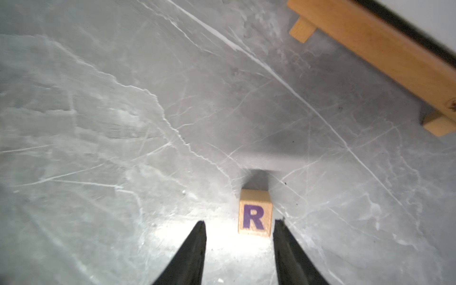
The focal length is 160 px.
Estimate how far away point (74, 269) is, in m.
0.185
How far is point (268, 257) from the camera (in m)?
0.171
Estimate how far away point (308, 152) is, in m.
0.167
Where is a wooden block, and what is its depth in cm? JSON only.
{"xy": [255, 205], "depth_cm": 14.1}
